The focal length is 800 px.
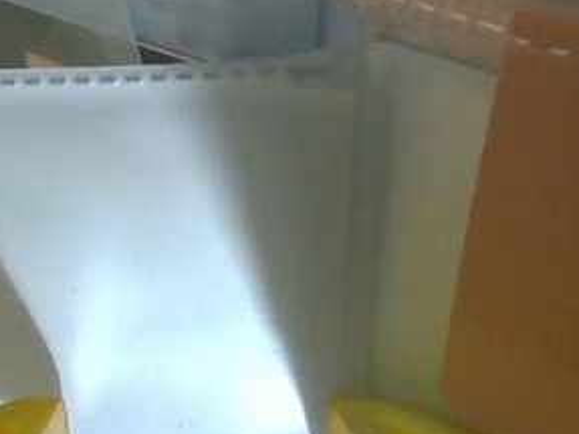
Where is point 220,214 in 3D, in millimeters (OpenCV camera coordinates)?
(-7, 0, 80)

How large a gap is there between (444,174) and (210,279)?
0.026m

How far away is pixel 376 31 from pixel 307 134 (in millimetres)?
11

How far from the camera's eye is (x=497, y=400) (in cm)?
8.0

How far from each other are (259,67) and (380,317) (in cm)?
3.1

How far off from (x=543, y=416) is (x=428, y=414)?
0.014m

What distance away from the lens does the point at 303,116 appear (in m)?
0.075

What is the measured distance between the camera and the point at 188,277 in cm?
8.4

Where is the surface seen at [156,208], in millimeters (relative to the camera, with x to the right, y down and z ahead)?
(-13, -1, 79)

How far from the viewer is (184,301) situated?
0.280 feet

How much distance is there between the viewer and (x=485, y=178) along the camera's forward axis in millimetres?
71

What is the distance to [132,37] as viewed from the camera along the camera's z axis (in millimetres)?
83

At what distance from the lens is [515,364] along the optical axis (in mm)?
77

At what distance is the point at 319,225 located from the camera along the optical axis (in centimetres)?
8.1

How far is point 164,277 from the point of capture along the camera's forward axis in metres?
0.084

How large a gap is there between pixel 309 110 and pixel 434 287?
0.87 inches

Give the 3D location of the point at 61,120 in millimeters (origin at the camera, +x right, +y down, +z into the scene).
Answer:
(-22, -9, 73)
